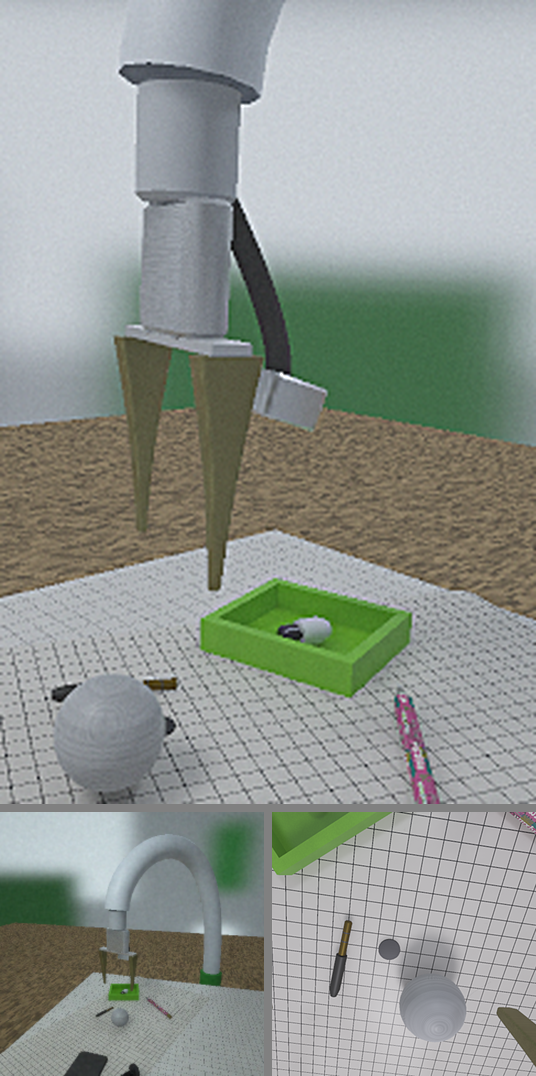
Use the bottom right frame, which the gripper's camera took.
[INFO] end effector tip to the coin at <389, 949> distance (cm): 9.0
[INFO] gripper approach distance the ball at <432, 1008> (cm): 4.5
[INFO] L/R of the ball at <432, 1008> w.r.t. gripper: right
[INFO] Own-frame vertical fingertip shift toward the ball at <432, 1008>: down
